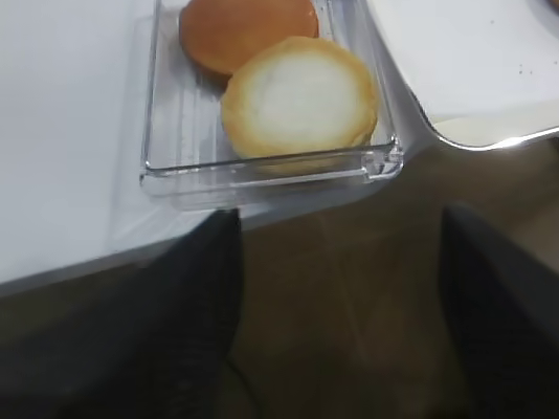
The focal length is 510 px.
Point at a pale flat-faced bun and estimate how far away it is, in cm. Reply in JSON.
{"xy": [299, 96], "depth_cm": 30.3}
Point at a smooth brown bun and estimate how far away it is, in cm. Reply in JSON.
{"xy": [248, 21], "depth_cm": 35.4}
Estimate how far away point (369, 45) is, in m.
0.374
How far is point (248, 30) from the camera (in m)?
0.350
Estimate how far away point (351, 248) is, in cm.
115.9
